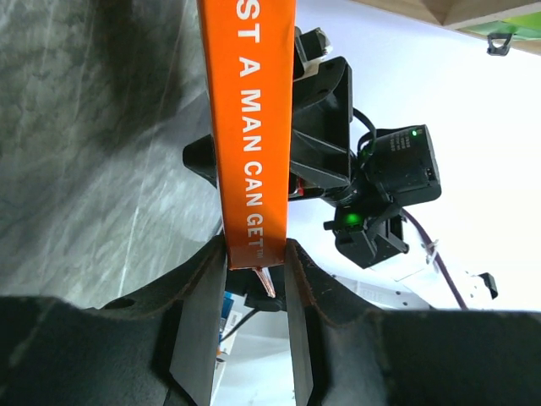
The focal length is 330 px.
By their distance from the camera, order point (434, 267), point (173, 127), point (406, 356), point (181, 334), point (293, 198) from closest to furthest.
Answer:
point (406, 356), point (181, 334), point (173, 127), point (293, 198), point (434, 267)

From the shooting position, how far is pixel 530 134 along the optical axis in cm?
60.7

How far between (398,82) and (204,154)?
51.6 cm

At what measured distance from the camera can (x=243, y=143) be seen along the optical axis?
0.10 metres

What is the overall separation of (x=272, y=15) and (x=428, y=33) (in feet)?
1.97

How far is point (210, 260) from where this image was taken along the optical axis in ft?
0.37

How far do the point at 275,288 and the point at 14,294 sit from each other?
394 mm

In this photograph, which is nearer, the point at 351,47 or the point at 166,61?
the point at 166,61

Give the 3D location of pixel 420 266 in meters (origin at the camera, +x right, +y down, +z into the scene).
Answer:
(0.175, 0.071, 0.382)

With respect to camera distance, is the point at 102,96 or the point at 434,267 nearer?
the point at 102,96

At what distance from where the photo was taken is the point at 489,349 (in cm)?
3.1

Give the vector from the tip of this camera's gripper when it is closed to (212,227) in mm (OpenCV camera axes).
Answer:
(-77, 16, 336)

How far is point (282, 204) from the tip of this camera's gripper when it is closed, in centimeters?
3.4

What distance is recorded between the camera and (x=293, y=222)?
0.81 meters

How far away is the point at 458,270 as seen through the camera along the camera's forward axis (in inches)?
16.26

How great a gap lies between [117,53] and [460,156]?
67.7 cm

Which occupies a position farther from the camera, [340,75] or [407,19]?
[407,19]

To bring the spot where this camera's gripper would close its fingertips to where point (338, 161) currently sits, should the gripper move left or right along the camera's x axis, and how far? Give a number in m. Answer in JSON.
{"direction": "right", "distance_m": 0.054}

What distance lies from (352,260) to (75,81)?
12.31 inches

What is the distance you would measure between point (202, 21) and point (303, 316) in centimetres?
7.5

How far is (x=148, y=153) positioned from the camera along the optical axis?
199mm

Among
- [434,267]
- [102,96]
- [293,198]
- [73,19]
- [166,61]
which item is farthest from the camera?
[434,267]

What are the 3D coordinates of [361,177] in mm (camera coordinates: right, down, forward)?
(89, -27, 320)

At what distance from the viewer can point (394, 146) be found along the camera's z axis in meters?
0.30

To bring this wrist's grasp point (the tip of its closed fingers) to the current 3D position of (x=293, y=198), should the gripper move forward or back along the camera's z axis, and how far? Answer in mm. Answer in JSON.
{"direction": "forward", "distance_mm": 109}

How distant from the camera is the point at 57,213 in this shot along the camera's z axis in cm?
13.3

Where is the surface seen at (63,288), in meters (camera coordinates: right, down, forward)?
(-0.096, 0.039, 0.154)
